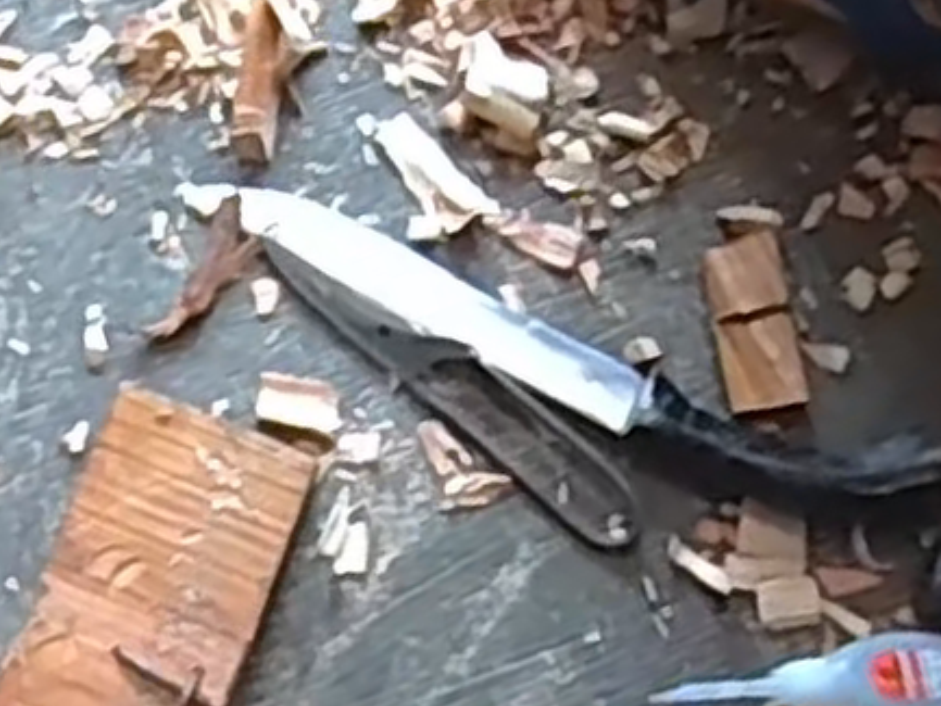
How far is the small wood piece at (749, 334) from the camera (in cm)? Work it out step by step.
Edges: (736, 233), (772, 417)
Real size ≈ 7.1 cm
Apparent size = √((772 − 736)² + (417 − 233)²) = 187 px
Focal length ≈ 1540 px
Distance = focal length × real size ÷ apparent size = 1540 × 7.1 ÷ 187 = 58.5 cm
